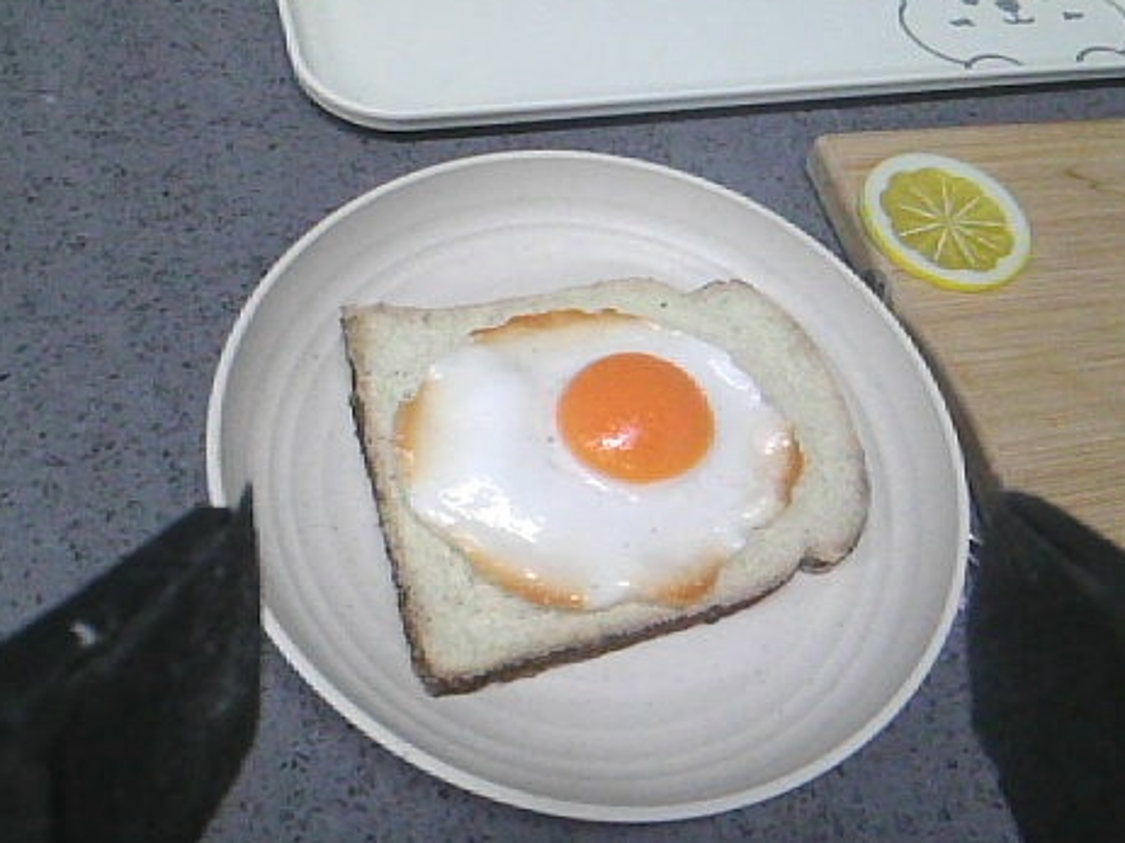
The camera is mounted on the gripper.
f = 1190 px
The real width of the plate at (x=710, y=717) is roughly 19.5 cm.
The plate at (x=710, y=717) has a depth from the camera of 29.4 cm.
